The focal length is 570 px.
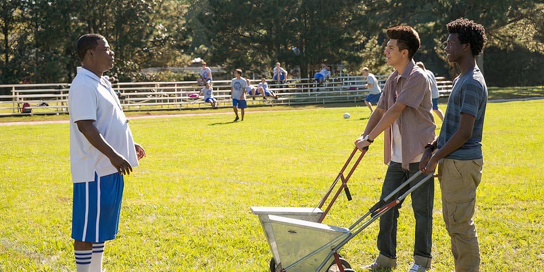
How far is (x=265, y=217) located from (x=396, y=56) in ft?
5.44

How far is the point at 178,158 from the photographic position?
1148 centimetres

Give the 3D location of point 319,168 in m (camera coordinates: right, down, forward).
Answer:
(0.82, 0.56, 10.02)

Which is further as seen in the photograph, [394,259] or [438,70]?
[438,70]

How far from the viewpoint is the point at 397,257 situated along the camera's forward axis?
5145mm

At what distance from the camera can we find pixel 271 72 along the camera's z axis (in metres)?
38.6

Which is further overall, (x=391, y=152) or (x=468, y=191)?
(x=391, y=152)

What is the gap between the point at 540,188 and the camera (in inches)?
311

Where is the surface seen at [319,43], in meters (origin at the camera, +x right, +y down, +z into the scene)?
(3.01, -5.83, 36.28)

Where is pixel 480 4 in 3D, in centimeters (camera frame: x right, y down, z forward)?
(1276, -806, 3519)

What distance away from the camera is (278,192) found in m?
7.91

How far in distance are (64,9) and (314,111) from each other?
1911cm

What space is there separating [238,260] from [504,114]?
16.7 metres

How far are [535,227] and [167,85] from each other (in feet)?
101

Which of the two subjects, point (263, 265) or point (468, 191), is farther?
point (263, 265)

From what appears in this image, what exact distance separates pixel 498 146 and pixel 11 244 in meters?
9.70

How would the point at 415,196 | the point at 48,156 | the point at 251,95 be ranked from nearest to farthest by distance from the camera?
the point at 415,196 → the point at 48,156 → the point at 251,95

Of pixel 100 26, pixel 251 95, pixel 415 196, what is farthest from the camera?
pixel 100 26

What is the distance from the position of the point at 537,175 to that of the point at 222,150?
6.32 metres

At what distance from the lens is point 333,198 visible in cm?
453

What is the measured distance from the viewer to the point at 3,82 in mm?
34531

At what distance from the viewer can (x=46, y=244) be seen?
18.6 feet

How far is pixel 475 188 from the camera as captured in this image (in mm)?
3953
